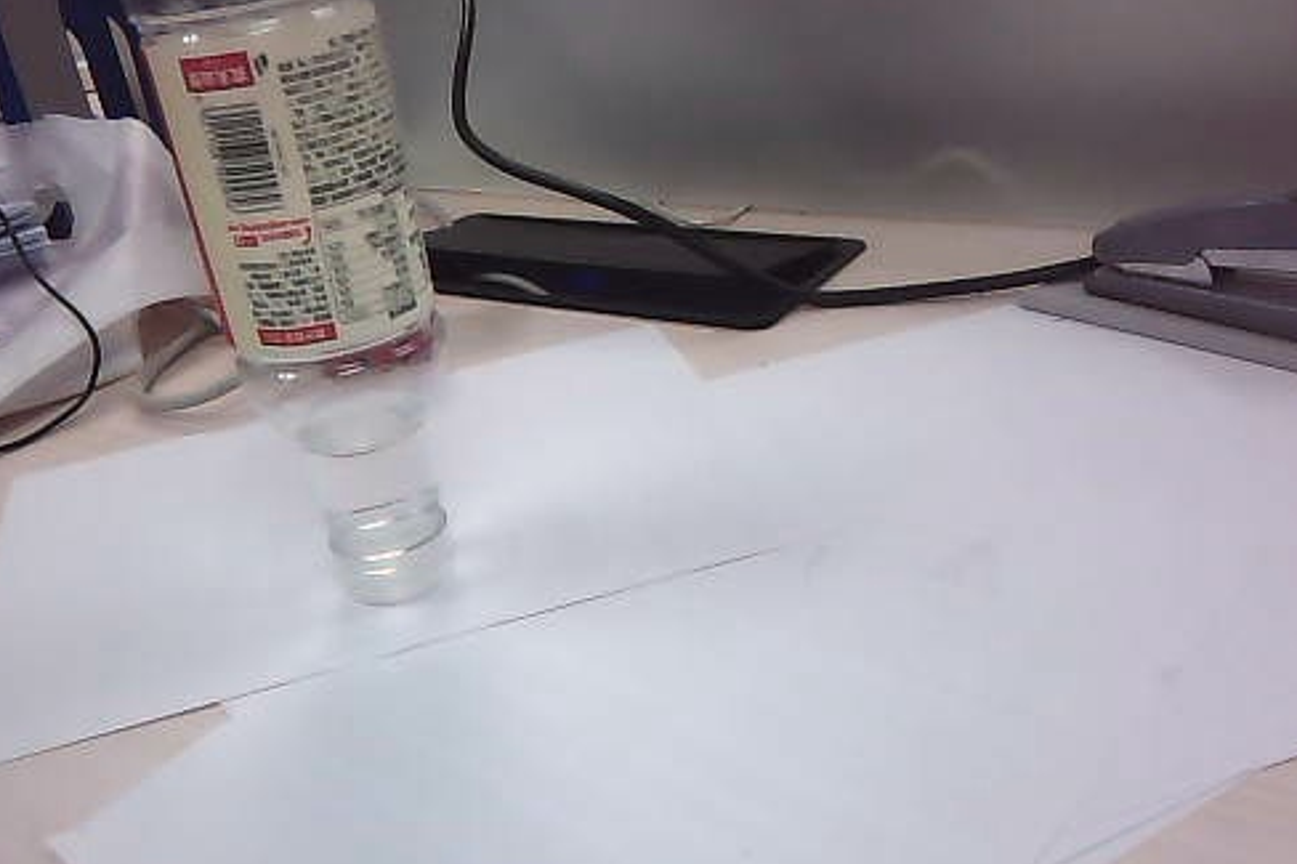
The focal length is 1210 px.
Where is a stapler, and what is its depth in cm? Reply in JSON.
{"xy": [1271, 267], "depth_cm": 45.1}
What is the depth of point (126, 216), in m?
0.650
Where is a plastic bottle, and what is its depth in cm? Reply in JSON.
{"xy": [267, 67], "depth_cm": 30.7}
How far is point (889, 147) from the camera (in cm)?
62.4
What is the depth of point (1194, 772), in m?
0.290
